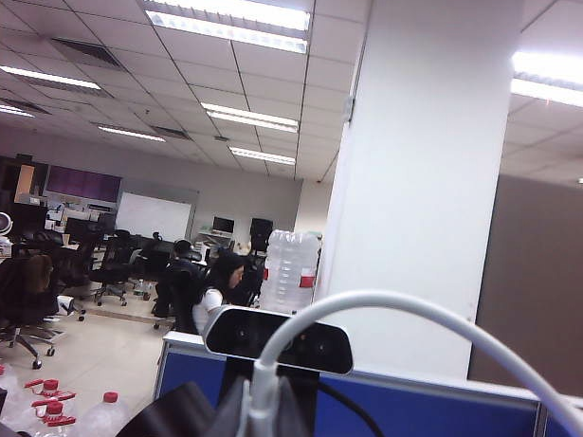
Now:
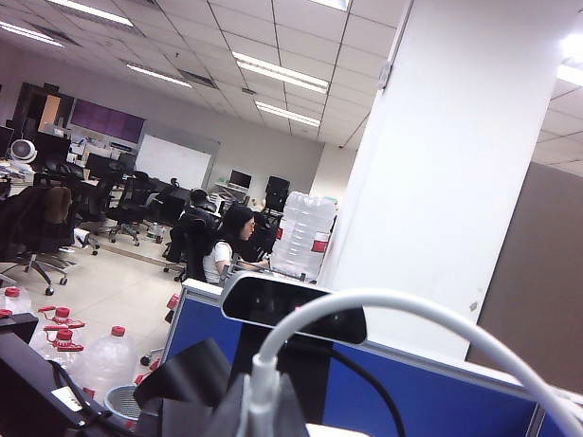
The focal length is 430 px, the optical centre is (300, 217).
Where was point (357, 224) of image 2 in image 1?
[341, 255]
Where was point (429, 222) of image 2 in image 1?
[411, 244]
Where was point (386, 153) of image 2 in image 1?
[360, 182]
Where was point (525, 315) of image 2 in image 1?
[519, 325]
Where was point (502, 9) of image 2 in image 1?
[450, 36]
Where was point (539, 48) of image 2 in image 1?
[490, 67]
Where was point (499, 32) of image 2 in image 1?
[450, 57]
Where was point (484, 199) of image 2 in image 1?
[461, 215]
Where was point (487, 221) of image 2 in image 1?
[467, 236]
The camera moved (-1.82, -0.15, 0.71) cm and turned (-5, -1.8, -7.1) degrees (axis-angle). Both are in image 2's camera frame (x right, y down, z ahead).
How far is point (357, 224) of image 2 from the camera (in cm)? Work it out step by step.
In image 1: (341, 255)
Lens distortion: small
Without the rotation = (341, 255) rotated by (5, 1.8, 7.1) degrees = (352, 223)
Parallax in x = 352 − 357 = -5 px, too small to triangulate
Depth ≈ 171.8 cm
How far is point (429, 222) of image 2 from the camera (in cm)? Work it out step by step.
In image 1: (411, 244)
Lens distortion: small
Without the rotation = (411, 244) rotated by (5, 1.8, 7.1) degrees = (423, 221)
Parallax in x = 423 − 429 = -6 px, too small to triangulate
Depth ≈ 167.9 cm
